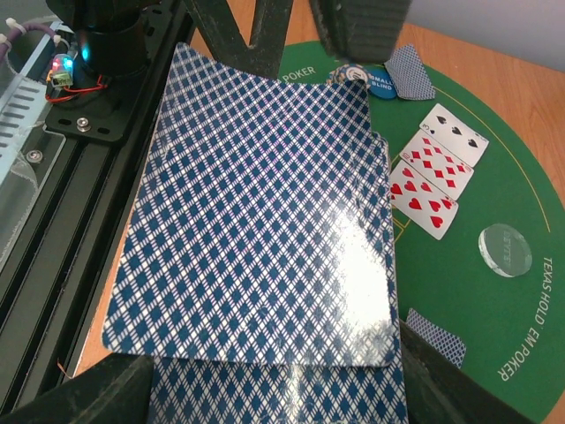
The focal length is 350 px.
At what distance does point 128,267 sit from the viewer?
2.85 inches

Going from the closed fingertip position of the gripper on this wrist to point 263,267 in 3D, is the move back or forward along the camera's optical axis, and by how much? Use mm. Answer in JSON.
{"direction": "back", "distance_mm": 20}

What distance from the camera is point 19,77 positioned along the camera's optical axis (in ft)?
1.11

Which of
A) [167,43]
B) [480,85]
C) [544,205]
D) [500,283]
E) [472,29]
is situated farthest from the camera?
[472,29]

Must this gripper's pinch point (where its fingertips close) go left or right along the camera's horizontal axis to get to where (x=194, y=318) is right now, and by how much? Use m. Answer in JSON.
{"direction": "left", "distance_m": 0.019}

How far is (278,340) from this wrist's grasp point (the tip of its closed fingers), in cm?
2.7

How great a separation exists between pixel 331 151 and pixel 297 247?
2.7 centimetres

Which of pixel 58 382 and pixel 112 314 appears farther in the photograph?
pixel 58 382

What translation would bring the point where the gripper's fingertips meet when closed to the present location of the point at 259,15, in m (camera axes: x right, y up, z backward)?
(-0.009, 0.100, -0.023)

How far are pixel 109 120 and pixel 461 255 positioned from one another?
388 millimetres

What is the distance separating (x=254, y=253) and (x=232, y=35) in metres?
0.08

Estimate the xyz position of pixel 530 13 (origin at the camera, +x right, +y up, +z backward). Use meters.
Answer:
(0.414, 0.328, -0.571)

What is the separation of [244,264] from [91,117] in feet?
1.06

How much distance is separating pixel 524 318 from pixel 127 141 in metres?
0.44

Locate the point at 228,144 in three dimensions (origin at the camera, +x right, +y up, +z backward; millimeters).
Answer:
(-14, 17, -88)

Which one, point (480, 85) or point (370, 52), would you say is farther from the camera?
point (480, 85)

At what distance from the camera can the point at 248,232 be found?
7.9cm

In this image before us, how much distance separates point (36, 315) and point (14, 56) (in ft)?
0.88

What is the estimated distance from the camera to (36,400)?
0.05 m

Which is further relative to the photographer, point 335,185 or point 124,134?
point 124,134

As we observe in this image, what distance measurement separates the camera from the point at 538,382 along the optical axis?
330 mm

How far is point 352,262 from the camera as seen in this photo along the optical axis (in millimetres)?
78

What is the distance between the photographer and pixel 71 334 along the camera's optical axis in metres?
0.27

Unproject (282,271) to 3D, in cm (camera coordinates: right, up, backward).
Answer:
(0.0, -1.3, -7.6)

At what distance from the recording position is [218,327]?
7.0 centimetres

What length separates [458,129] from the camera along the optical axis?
0.45m

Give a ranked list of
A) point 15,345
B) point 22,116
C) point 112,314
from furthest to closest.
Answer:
point 22,116
point 15,345
point 112,314
